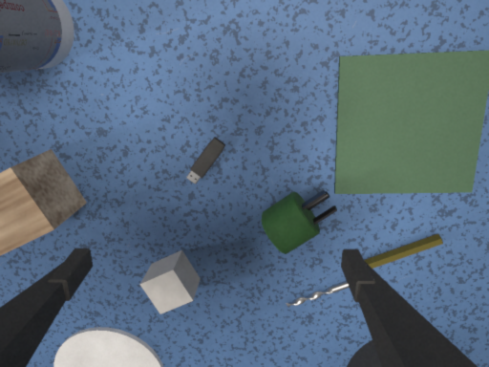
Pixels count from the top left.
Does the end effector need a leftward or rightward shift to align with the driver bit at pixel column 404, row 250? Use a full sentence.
Relative to the end effector, the driver bit at pixel column 404, row 250 falls on the right.
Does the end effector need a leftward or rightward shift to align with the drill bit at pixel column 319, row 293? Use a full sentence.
Relative to the end effector, the drill bit at pixel column 319, row 293 falls on the right.
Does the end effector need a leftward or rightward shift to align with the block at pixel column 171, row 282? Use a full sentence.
Relative to the end effector, the block at pixel column 171, row 282 falls on the left.
